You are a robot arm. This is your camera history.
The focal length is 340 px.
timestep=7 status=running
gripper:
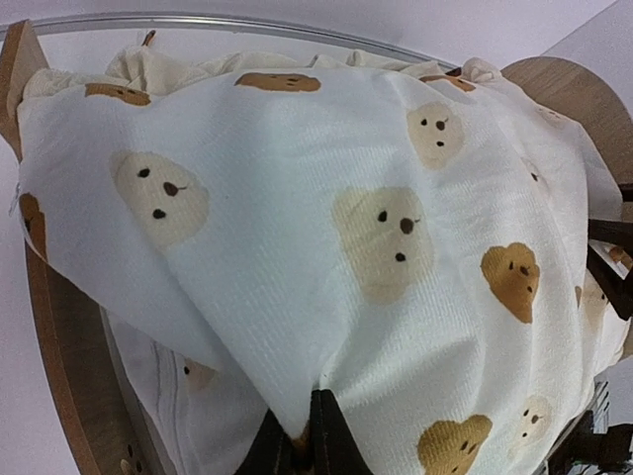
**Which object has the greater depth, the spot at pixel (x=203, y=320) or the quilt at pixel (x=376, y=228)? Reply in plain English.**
the quilt at pixel (x=376, y=228)

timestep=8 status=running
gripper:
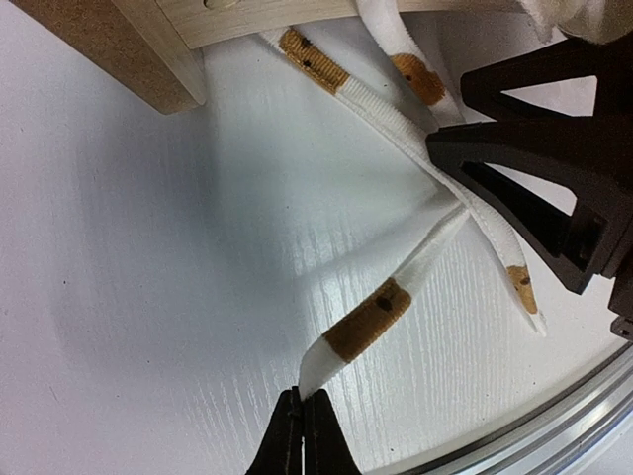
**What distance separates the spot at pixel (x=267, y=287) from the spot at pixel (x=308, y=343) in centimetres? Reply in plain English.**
I get 2.9 cm.

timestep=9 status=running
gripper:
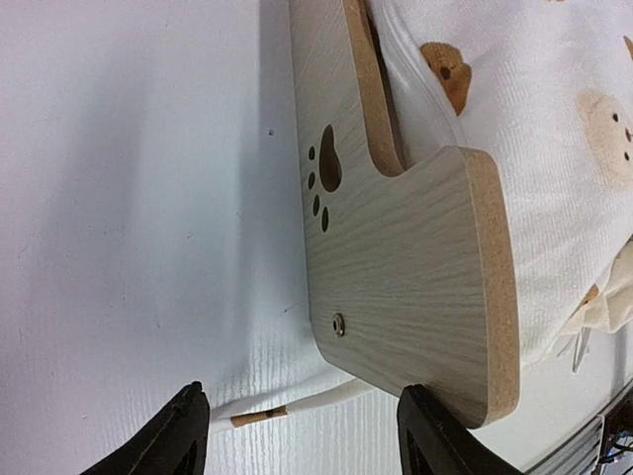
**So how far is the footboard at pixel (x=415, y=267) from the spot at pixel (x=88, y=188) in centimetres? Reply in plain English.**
Straight line: 18.5 cm.

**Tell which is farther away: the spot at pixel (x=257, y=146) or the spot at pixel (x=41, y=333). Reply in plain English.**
The spot at pixel (x=257, y=146) sits farther back.

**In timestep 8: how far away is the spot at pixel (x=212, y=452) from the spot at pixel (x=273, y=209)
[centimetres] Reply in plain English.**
I get 11.4 cm.

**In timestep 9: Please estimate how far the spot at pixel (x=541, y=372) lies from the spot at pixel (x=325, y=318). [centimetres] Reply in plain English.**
They're about 29.2 cm apart.

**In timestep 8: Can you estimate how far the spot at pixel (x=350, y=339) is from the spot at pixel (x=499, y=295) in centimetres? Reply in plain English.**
approx 10.0 cm

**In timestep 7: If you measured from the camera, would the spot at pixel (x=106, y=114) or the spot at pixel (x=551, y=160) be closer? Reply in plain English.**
Looks like the spot at pixel (x=106, y=114).

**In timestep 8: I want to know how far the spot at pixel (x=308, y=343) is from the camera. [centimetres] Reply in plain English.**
Roughly 13.1 cm.

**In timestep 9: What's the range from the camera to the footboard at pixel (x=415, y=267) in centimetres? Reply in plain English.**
Somewhere near 9.5 cm.

